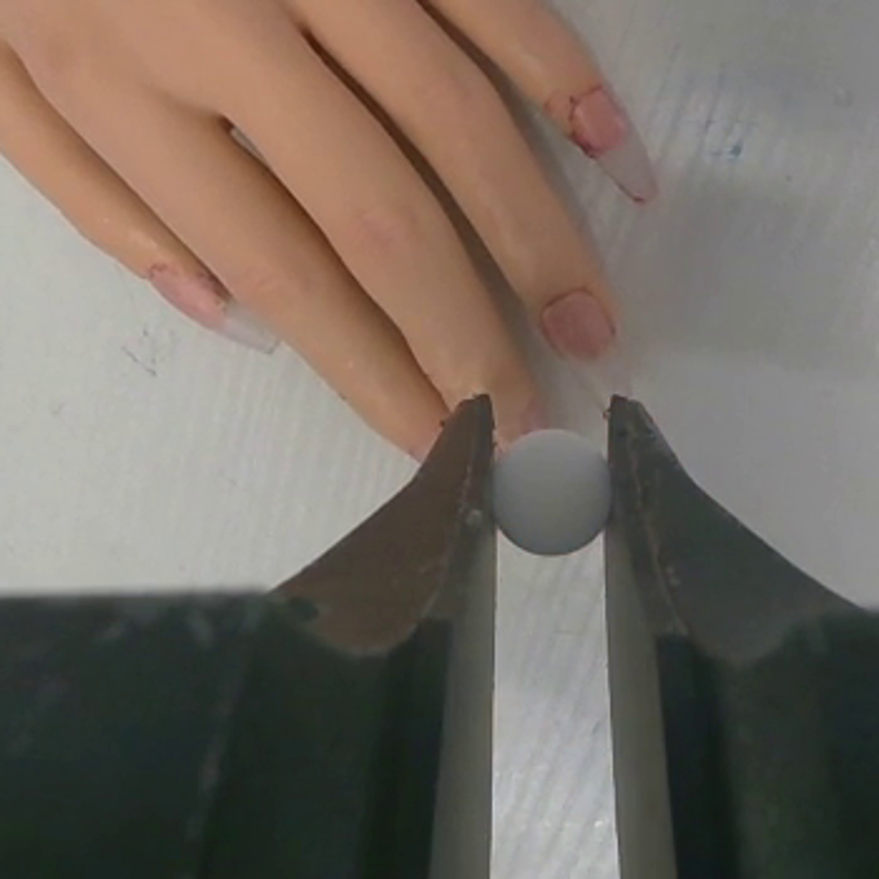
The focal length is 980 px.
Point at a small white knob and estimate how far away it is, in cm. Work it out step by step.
Location: (553, 490)
Endpoints: (551, 430), (551, 556)
Apparent size = 556 - 430 = 126 px
Actual size: about 1.5 cm
Depth = focal length * actual size / apparent size = 980 * 1.5 / 126 = 11.7 cm
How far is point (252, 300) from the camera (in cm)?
15.8
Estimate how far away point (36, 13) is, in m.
0.144
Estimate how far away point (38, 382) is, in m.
0.197
